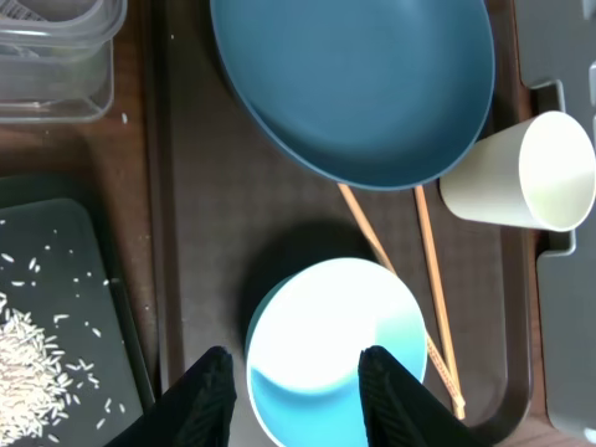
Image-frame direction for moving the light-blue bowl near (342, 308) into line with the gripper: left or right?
left
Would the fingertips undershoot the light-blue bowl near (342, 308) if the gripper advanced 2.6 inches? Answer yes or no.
yes
